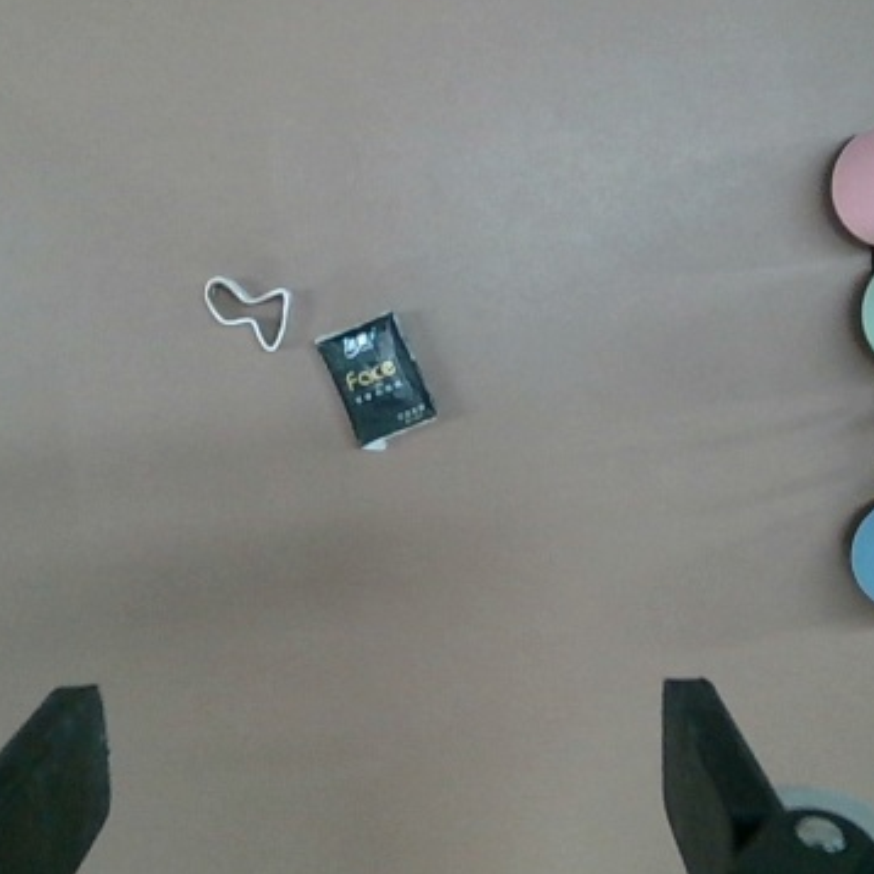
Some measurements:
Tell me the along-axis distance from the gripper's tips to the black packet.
Approx. 43.4 centimetres.

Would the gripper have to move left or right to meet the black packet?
Left.

